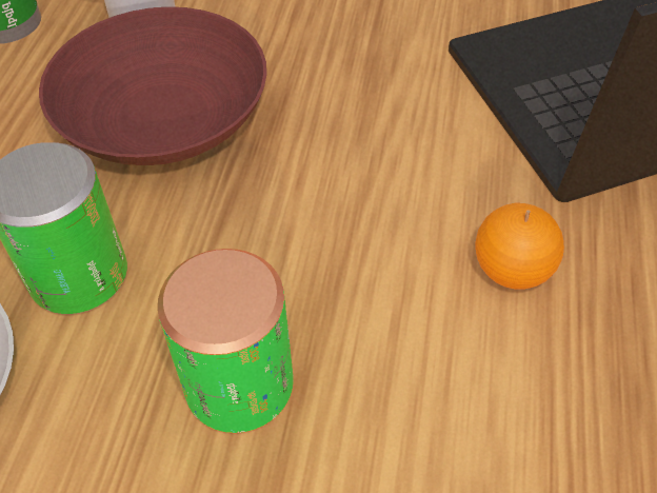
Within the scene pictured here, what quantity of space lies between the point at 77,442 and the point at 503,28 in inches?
20.81

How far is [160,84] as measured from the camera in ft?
2.457

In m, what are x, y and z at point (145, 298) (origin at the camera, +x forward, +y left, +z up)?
(0.610, 0.135, -0.039)

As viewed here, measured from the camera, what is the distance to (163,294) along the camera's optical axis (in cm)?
47.9

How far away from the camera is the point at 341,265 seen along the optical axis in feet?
2.051

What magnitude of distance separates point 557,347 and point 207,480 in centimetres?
25.6

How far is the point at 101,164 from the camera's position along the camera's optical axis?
0.694 m

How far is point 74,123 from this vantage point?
2.284 feet

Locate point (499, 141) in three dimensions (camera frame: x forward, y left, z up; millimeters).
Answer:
(702, -148, 90)

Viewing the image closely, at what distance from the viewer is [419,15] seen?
2.663 feet

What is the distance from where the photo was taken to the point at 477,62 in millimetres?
748

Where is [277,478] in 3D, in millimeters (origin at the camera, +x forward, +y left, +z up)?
(524, 32, -147)

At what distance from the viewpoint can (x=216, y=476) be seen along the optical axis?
20.72 inches

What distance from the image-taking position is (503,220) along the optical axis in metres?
0.577

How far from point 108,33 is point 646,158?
47.9 centimetres

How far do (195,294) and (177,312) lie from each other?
15 mm
